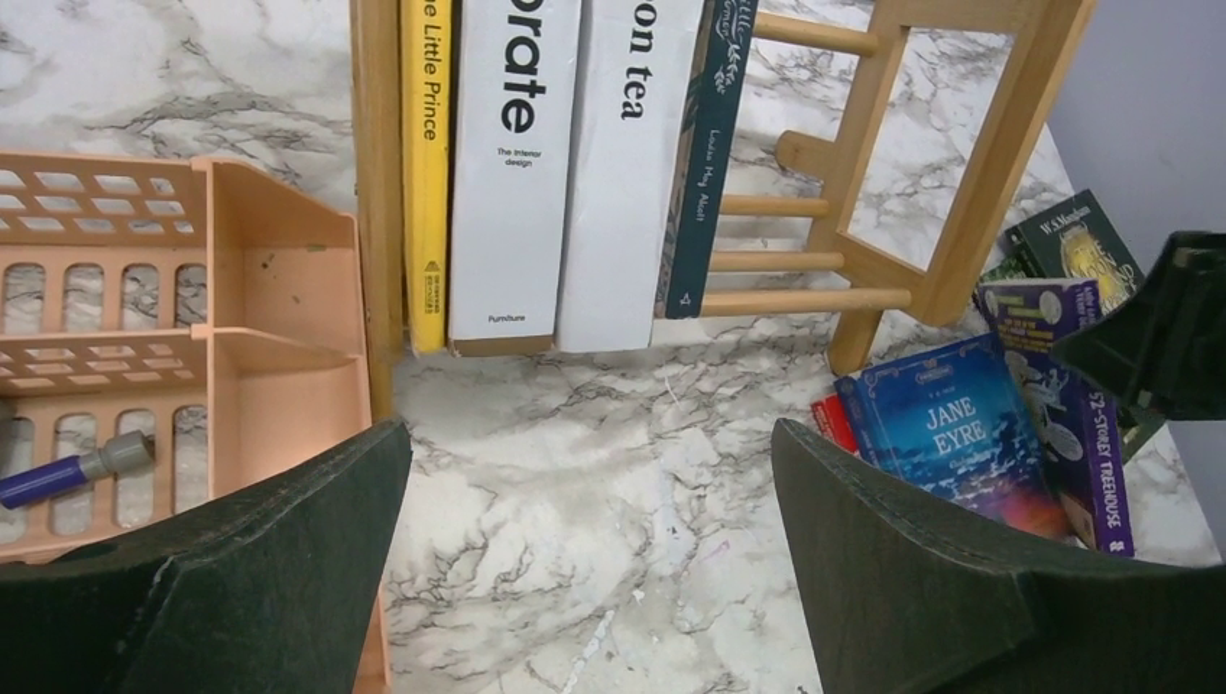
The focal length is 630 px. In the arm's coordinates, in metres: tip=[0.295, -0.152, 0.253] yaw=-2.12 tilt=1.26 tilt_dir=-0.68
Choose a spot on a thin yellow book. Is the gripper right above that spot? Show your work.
Thin yellow book: at (422, 162)
Spot straight below the gripper: (450, 528)
Gap right in the picture: about -0.044 m
Gap up in the picture: about 0.106 m
Picture right, in the arm's axes = (cos(yaw), sin(yaw)) = (cos(-2.12), sin(-2.12)) = (-0.522, -0.853)
Picture up, in the arm's axes = (-sin(yaw), cos(yaw)) = (0.853, -0.522)
Move = gap right * picture right + gap up * picture up = -0.044 * (-0.522, -0.853) + 0.106 * (0.853, -0.522) = (0.113, -0.018) m
Goal = tip + move = (0.295, -0.152) + (0.113, -0.018) = (0.408, -0.170) m
Distance to move = sqrt(0.113^2 + (-0.018)^2) = 0.114 m
Lined up (within 0.02 m)? 0.114 >= 0.02, so no
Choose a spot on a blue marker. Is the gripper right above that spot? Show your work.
Blue marker: at (125, 454)
Spot straight below the gripper: (450, 528)
Gap right in the picture: about -0.156 m
Gap up in the picture: about 0.027 m
Picture right, in the arm's axes = (cos(yaw), sin(yaw)) = (cos(-2.12), sin(-2.12)) = (-0.522, -0.853)
Picture up, in the arm's axes = (-sin(yaw), cos(yaw)) = (0.853, -0.522)
Move = gap right * picture right + gap up * picture up = -0.156 * (-0.522, -0.853) + 0.027 * (0.853, -0.522) = (0.104, 0.119) m
Goal = tip + move = (0.295, -0.152) + (0.104, 0.119) = (0.399, -0.033) m
Distance to move = sqrt(0.104^2 + 0.119^2) = 0.158 m
Lined up (within 0.02 m)? 0.158 >= 0.02, so no
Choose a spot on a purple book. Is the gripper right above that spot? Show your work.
Purple book: at (1040, 310)
Spot straight below the gripper: (450, 528)
Gap right in the picture: about 0.380 m
Gap up in the picture: about 0.148 m
Picture right, in the arm's axes = (cos(yaw), sin(yaw)) = (cos(-2.12), sin(-2.12)) = (-0.522, -0.853)
Picture up, in the arm's axes = (-sin(yaw), cos(yaw)) = (0.853, -0.522)
Move = gap right * picture right + gap up * picture up = 0.380 * (-0.522, -0.853) + 0.148 * (0.853, -0.522) = (-0.072, -0.401) m
Goal = tip + move = (0.295, -0.152) + (-0.072, -0.401) = (0.223, -0.553) m
Distance to move = sqrt((-0.072)^2 + (-0.401)^2) = 0.407 m
Lined up (within 0.02 m)? 0.407 >= 0.02, so no
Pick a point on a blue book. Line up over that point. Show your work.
Blue book: at (934, 405)
Spot straight below the gripper: (450, 528)
Gap right in the picture: about 0.337 m
Gap up in the picture: about 0.093 m
Picture right, in the arm's axes = (cos(yaw), sin(yaw)) = (cos(-2.12), sin(-2.12)) = (-0.522, -0.853)
Picture up, in the arm's axes = (-sin(yaw), cos(yaw)) = (0.853, -0.522)
Move = gap right * picture right + gap up * picture up = 0.337 * (-0.522, -0.853) + 0.093 * (0.853, -0.522) = (-0.097, -0.336) m
Goal = tip + move = (0.295, -0.152) + (-0.097, -0.336) = (0.198, -0.488) m
Distance to move = sqrt((-0.097)^2 + (-0.336)^2) = 0.350 m
Lined up to begin with (within 0.02 m)? 0.350 >= 0.02, so no
